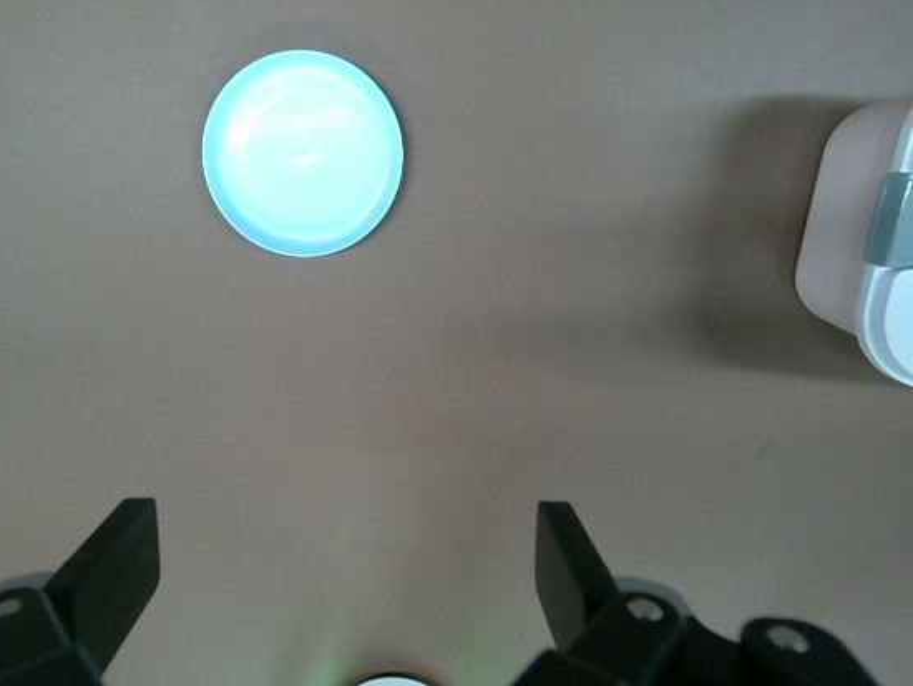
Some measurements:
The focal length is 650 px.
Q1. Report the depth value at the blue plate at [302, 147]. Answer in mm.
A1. 593 millimeters

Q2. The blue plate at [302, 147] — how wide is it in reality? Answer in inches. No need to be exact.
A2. 7 inches

